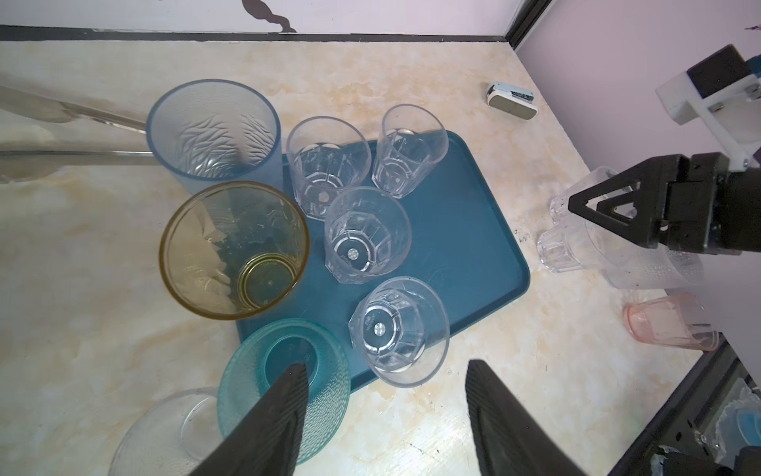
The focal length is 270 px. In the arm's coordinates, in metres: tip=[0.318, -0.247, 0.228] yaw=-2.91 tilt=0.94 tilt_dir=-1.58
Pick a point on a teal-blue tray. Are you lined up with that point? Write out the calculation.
Teal-blue tray: at (465, 248)
Spot straight below the gripper: (338, 369)
Gap right in the picture ≈ 0.192 m
Gap up in the picture ≈ 0.143 m
Picture right, in the arm's axes = (cos(yaw), sin(yaw)) = (cos(-2.91), sin(-2.91)) = (-0.973, -0.230)
Picture up, in the arm's axes = (-sin(yaw), cos(yaw)) = (0.230, -0.973)
Move = gap right × picture right + gap up × picture up = 0.192 × (-0.973, -0.230) + 0.143 × (0.230, -0.973) = (-0.154, -0.183) m
New position = tip + move = (0.318, -0.247) + (-0.154, -0.183) = (0.164, -0.430) m
Distance to move = √((-0.154)² + (-0.183)²) = 0.239 m
Lined up (within 0.02 m)? 0.239 ≥ 0.02, so no
